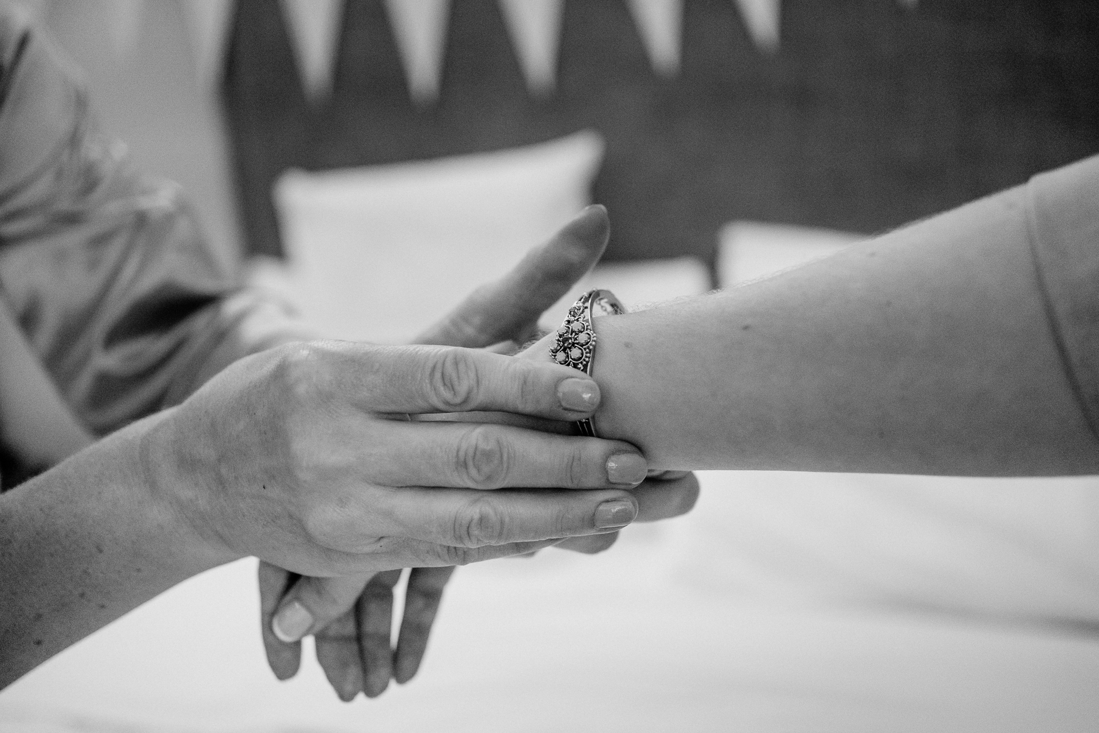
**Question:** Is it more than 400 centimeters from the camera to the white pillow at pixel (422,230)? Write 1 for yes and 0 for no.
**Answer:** 0

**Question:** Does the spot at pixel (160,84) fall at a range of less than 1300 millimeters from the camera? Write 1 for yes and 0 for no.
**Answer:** 0

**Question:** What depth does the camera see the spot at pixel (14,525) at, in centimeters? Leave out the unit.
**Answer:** 81.0

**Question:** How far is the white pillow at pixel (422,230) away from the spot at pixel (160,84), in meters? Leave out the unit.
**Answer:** 0.641

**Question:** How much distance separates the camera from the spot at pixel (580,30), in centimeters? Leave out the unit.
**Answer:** 176.8

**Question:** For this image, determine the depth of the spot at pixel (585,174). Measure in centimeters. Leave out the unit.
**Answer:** 176.1

